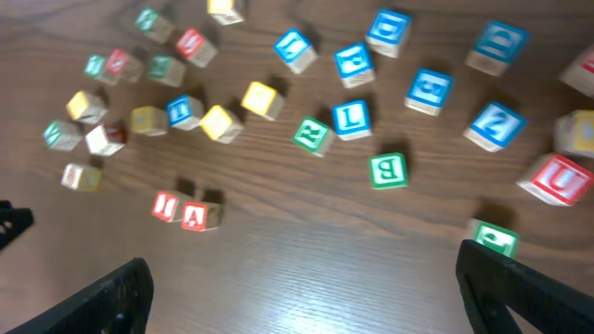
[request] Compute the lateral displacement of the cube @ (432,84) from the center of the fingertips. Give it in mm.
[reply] 123 mm to the right.
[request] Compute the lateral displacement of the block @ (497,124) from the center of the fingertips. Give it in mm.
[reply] 169 mm to the right.
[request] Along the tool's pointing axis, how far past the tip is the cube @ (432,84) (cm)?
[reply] 20.5 cm.
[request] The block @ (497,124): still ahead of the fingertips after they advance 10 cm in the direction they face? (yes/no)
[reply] Yes.
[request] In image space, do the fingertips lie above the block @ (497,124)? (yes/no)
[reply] No.
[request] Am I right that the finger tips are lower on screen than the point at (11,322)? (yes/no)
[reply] No.
